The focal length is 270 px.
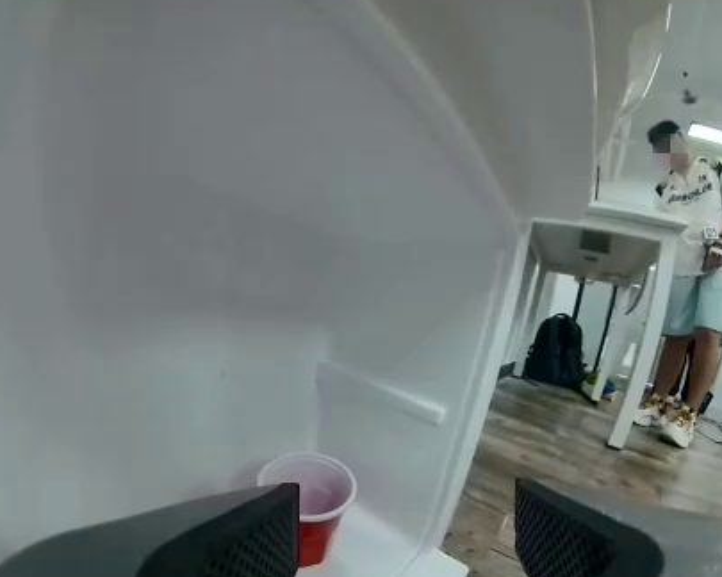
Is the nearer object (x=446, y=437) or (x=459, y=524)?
(x=446, y=437)

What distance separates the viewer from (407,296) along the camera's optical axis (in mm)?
217

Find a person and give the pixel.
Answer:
(692,282)

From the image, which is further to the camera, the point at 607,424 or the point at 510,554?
the point at 607,424

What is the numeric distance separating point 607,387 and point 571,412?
693 mm

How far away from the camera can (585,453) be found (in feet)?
1.640

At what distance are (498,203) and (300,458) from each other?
23.8 centimetres

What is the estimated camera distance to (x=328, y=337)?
0.880 ft

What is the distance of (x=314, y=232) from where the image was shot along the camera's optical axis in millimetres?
243

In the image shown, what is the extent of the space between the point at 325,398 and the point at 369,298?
0.381 ft

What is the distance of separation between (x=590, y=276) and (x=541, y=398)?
752 millimetres

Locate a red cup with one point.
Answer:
(316, 503)

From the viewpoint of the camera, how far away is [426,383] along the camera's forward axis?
197mm

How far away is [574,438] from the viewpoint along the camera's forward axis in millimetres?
595

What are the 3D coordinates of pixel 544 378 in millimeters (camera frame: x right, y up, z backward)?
(1182, -551, -1405)

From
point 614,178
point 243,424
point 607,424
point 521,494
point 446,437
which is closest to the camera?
point 521,494

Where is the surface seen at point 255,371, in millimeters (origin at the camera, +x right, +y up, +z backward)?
(-92, -68, -223)

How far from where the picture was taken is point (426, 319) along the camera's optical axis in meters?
0.204

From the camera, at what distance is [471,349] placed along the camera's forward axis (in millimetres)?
178
